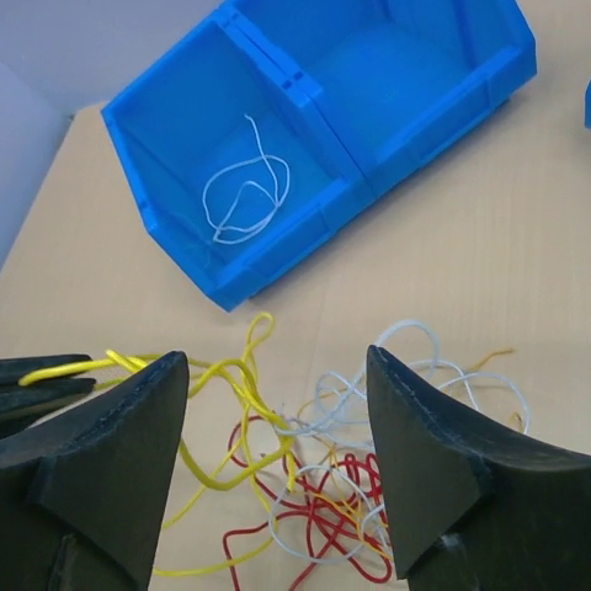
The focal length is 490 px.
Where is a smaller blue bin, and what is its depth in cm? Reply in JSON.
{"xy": [180, 128], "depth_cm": 50.7}
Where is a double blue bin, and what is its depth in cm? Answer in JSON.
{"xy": [357, 91], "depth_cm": 47.4}
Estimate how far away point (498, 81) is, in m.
0.350
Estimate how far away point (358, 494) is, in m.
0.315
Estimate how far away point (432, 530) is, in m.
0.083
